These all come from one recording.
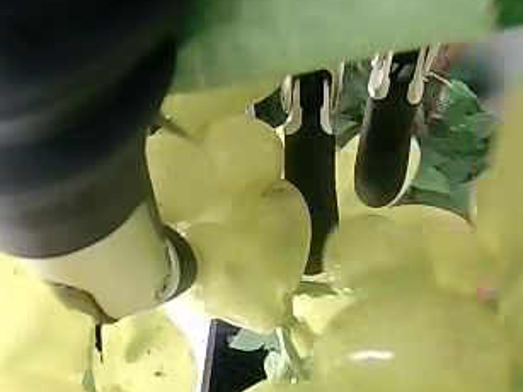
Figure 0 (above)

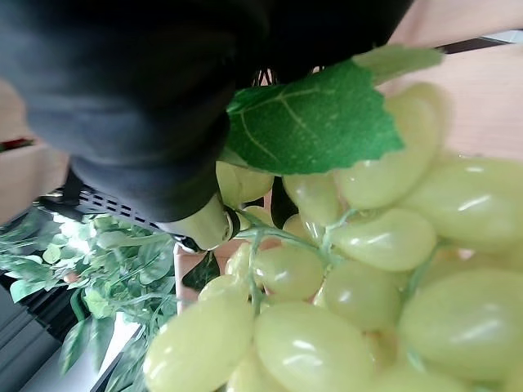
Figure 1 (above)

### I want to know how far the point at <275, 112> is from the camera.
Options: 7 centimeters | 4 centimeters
7 centimeters

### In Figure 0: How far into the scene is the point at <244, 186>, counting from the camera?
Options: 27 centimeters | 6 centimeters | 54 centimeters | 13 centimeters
13 centimeters

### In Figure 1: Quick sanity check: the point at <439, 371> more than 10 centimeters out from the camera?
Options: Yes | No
No

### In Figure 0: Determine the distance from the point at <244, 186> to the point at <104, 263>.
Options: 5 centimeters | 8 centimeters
5 centimeters

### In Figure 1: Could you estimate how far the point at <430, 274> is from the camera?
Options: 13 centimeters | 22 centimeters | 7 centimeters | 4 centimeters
7 centimeters

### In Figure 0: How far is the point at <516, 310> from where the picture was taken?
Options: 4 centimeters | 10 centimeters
10 centimeters

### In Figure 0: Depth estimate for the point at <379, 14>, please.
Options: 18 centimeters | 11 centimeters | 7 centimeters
7 centimeters

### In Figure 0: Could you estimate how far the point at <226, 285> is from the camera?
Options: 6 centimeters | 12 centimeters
12 centimeters

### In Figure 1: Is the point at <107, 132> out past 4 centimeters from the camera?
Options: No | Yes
Yes

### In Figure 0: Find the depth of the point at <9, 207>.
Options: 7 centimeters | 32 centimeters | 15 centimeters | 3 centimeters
7 centimeters

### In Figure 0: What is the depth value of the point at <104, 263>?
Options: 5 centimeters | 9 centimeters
9 centimeters

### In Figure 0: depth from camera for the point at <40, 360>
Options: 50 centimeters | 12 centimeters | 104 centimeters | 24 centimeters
12 centimeters

